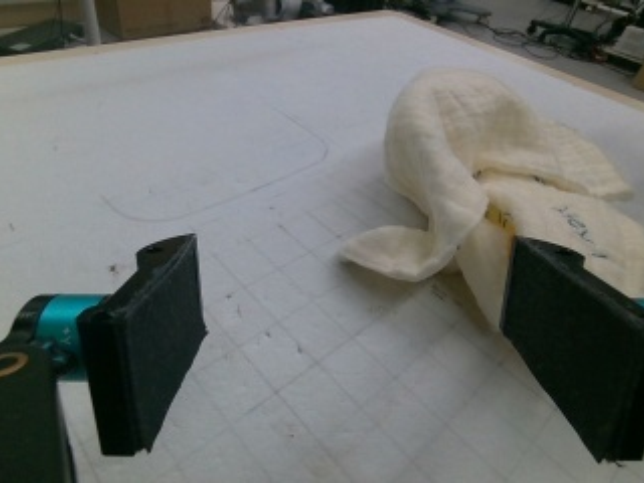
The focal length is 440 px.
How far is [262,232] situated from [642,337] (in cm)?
17.6

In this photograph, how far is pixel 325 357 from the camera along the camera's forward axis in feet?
0.56

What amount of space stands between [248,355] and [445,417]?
7.6cm

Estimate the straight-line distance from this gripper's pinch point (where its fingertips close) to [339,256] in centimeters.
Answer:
10.2

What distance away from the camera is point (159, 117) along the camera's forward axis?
295 mm

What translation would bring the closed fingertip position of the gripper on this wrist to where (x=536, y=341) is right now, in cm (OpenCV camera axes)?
(3.7, 1.3, -2.3)

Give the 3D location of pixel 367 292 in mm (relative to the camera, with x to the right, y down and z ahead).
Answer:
(20, 23, 200)

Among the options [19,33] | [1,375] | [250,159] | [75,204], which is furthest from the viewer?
[19,33]

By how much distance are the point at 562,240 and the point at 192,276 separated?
142mm

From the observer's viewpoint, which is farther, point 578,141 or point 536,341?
point 578,141

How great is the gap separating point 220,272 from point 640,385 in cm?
16.1

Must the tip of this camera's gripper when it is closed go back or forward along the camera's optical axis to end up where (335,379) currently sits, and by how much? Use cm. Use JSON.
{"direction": "forward", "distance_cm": 5.1}

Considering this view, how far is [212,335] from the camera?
0.17 m

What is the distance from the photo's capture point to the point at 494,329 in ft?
0.64

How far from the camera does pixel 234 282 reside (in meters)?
0.19

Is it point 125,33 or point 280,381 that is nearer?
point 280,381

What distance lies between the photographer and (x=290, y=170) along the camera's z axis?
267 mm

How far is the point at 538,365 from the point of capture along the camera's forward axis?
0.09 m

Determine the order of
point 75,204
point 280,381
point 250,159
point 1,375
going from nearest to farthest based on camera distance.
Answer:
point 1,375 → point 280,381 → point 75,204 → point 250,159

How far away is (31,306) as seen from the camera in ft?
0.26

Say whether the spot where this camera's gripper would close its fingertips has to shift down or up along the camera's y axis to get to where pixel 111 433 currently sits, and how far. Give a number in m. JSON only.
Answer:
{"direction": "down", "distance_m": 0.023}

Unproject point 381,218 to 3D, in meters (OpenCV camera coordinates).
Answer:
(0.033, -0.013, 0.243)

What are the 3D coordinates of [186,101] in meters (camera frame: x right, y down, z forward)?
(-0.100, -0.102, 0.317)

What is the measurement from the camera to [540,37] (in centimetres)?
319.8

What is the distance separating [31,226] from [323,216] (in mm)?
143

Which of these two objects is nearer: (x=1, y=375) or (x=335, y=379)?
(x=1, y=375)

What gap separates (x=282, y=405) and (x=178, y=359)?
3.06 inches
